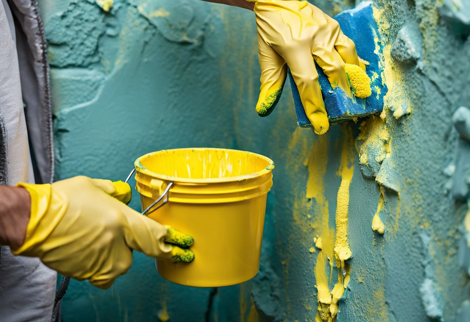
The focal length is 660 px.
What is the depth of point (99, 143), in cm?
113.4
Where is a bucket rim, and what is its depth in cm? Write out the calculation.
Pixel: (202, 180)
Endpoints: (136, 168), (273, 168)
Size in pixels = 273 - 136 = 137 px
Physical size ≈ 17.3 cm
Distance = focal length * physical size / size in pixels = 660 * 17.3 / 137 = 83.3 cm
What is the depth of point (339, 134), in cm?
95.2
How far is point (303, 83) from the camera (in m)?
0.836
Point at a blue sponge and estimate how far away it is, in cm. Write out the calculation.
Pixel: (365, 50)
Endpoints: (331, 123), (371, 5)
Size in pixels = sqrt((371 - 331)^2 + (123 - 5)^2) = 125 px
Physical size ≈ 16.2 cm
Distance = focal length * physical size / size in pixels = 660 * 16.2 / 125 = 85.5 cm
